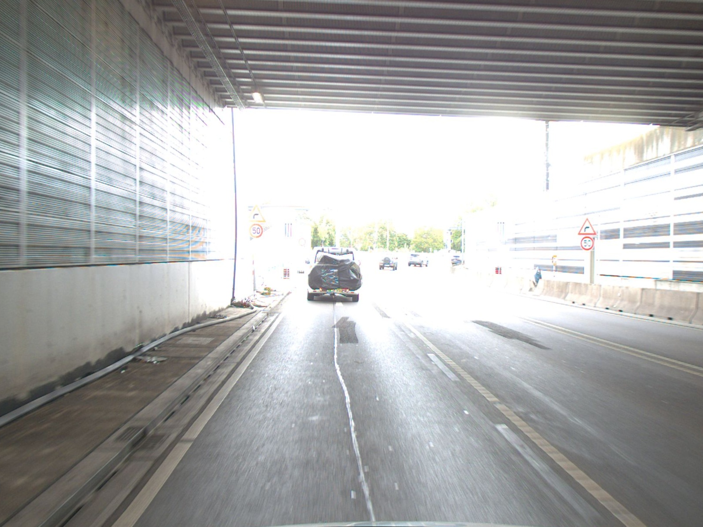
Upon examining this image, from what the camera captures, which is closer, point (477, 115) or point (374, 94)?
point (374, 94)

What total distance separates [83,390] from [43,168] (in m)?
2.33

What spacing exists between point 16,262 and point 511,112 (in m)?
15.0

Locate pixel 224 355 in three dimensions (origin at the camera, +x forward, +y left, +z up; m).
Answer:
(10.90, 1.93, -1.33)

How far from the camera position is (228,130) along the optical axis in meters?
19.6

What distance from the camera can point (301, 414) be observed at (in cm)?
696

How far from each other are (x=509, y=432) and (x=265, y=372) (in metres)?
4.03

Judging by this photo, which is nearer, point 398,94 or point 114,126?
point 114,126

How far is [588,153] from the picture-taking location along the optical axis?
31959mm

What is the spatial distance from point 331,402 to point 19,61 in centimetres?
445

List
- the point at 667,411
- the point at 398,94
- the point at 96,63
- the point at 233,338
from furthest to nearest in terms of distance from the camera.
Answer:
the point at 398,94
the point at 233,338
the point at 96,63
the point at 667,411

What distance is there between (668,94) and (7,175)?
1498 centimetres

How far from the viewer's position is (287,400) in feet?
25.2

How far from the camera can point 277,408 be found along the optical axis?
24.5 ft

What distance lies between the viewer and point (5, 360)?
6455mm

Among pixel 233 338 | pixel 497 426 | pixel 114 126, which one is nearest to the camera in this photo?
pixel 497 426

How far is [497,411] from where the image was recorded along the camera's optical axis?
7.30 m

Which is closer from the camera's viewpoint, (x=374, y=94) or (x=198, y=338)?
(x=198, y=338)

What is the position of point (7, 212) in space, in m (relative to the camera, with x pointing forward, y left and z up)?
(6.49, 3.10, 0.44)

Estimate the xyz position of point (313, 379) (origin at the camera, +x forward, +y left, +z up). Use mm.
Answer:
(9127, 487, -1422)

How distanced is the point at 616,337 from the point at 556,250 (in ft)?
72.2

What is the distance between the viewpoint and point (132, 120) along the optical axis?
10.5 m

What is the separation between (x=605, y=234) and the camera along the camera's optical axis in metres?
29.3
